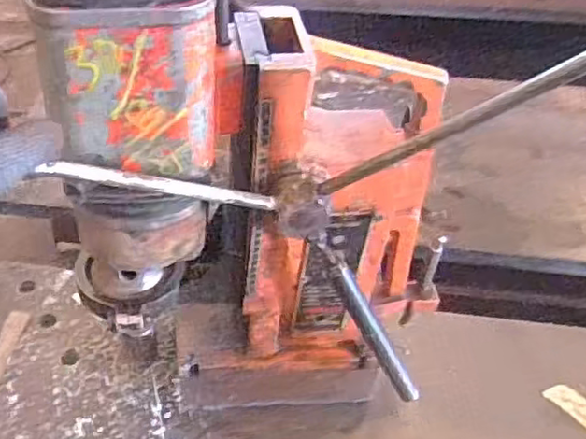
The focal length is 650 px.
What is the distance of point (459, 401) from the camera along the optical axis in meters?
0.88

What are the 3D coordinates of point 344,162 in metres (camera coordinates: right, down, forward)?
(0.046, -0.053, 0.616)

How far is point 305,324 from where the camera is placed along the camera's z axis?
0.75 meters

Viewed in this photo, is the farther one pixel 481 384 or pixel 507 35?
pixel 507 35

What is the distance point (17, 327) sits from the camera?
839 mm

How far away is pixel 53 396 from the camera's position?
0.78 m

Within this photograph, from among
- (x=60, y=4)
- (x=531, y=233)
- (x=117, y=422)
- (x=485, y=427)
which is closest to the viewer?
(x=60, y=4)

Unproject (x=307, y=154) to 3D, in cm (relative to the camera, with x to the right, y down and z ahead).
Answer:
(1.1, -5.8, 58.8)

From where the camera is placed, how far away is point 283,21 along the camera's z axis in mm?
570

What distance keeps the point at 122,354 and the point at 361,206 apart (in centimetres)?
39.7

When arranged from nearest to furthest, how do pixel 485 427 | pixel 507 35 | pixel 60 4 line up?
pixel 60 4 < pixel 485 427 < pixel 507 35

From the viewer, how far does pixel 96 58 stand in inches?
17.97

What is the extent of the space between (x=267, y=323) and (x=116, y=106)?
13.06 inches

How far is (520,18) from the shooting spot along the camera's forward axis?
2025mm

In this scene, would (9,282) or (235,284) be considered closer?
(235,284)

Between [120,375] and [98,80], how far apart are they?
46.5cm

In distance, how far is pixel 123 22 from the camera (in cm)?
44.7

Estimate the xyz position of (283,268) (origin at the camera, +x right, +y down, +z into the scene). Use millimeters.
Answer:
(-11, 51, 676)

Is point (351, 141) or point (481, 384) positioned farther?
point (481, 384)

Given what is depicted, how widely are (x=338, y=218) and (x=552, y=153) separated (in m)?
0.73

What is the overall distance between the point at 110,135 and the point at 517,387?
2.181 feet

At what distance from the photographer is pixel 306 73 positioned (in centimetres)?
51.5

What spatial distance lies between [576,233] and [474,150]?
24.1 cm
